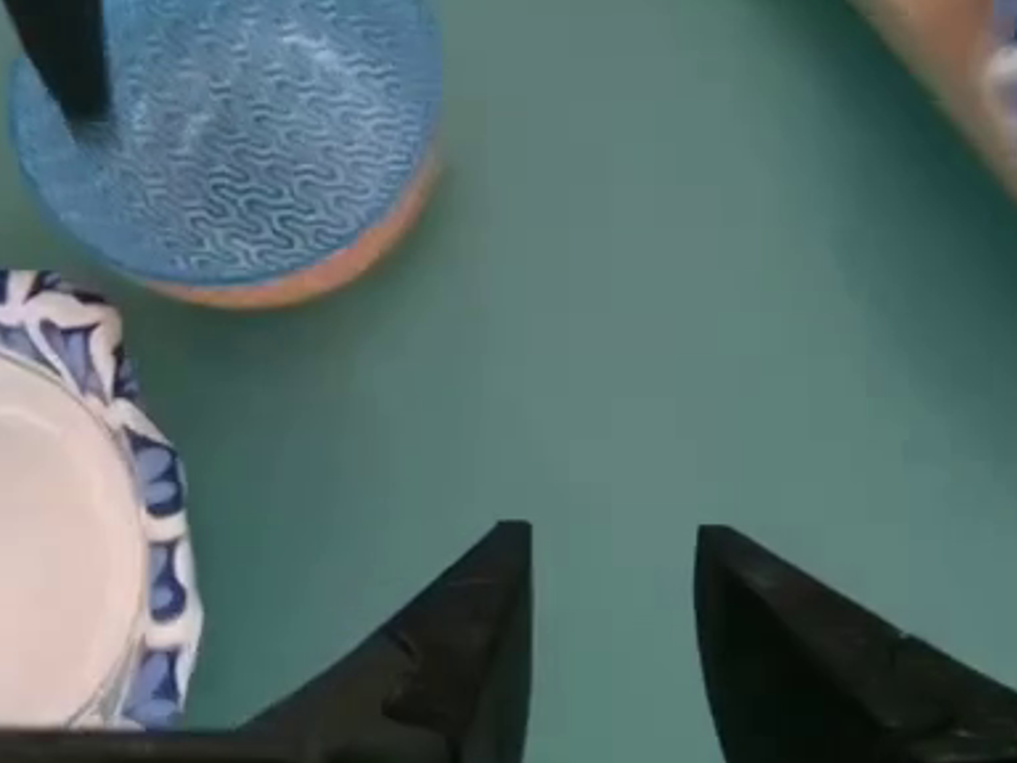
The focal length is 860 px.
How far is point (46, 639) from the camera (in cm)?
23.8
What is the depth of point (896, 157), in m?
0.295
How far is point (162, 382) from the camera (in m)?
0.282
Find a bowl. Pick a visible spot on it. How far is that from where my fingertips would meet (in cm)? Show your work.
Where the fingertips would meet: pixel (615, 558), depth ≈ 10.9 cm
Bowl: pixel (242, 192), depth ≈ 25.5 cm
Forward = object depth - fingertip depth = 25.5 - 10.9 = 14.6 cm
Right of the fingertips ≈ -9.7 cm
Down from the fingertips ≈ -8.4 cm
Distance = √(forward² + right² + down²) = √(14.6² + (-9.7)² + (-8.4)²) = 19.4 cm
